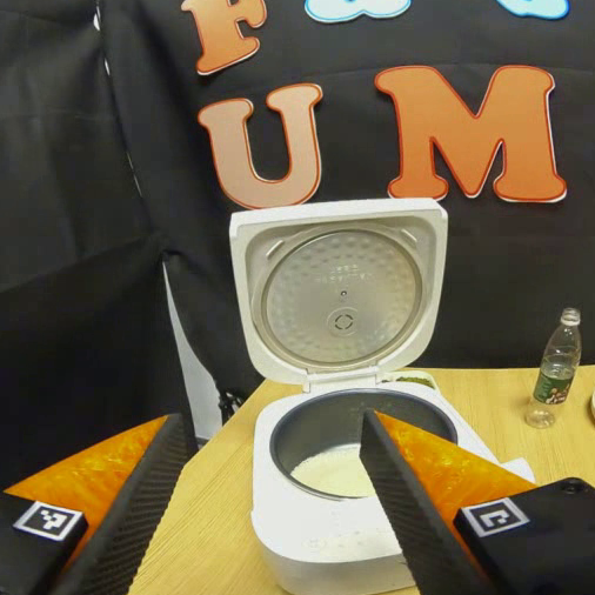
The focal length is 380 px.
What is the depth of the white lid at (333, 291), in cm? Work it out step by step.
Real span ~ 24.4 cm
Edges: (239, 299), (442, 282)
Span in pixels = sqrt((442 - 239)**2 + (299 - 282)**2) = 204 px
Distance = focal length * real span / span in pixels = 380 * 24.4 / 204 = 45.5 cm
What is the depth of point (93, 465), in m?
0.097
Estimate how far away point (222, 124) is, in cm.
89.8
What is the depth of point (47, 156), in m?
0.726
